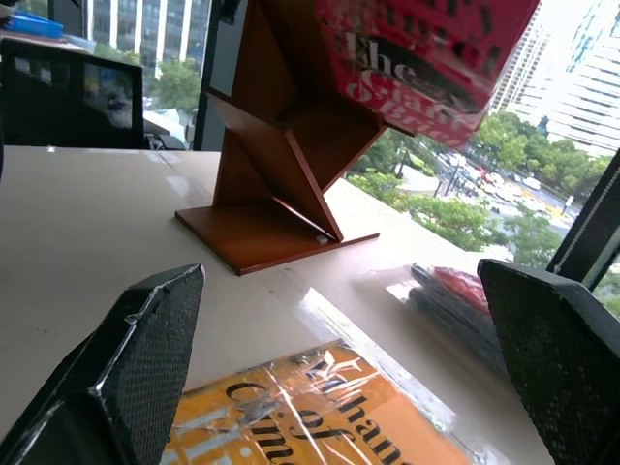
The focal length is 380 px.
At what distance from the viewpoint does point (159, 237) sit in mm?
416

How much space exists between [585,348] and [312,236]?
1.392 feet

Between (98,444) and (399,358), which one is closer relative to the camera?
(98,444)

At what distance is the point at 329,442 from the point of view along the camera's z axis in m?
0.228

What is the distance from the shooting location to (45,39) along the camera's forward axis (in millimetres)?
917

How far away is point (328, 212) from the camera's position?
1.452ft

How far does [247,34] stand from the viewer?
417mm

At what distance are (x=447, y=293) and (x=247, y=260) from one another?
204 mm

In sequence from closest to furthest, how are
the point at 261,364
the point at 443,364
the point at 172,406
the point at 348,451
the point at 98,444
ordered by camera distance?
the point at 98,444 → the point at 172,406 → the point at 348,451 → the point at 261,364 → the point at 443,364

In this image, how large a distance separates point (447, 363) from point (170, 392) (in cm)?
31.7

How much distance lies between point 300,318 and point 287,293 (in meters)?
0.040

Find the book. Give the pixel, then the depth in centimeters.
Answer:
(426, 54), 28.3 centimeters

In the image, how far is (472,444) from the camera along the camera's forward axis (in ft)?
0.867

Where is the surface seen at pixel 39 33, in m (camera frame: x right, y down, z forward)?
(-0.652, -0.488, 0.927)

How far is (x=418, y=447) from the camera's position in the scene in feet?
0.790

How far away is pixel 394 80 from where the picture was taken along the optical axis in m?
0.335

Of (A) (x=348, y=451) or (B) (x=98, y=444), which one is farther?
(A) (x=348, y=451)

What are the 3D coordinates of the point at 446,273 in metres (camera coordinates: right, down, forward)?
(0.140, 0.041, 0.379)
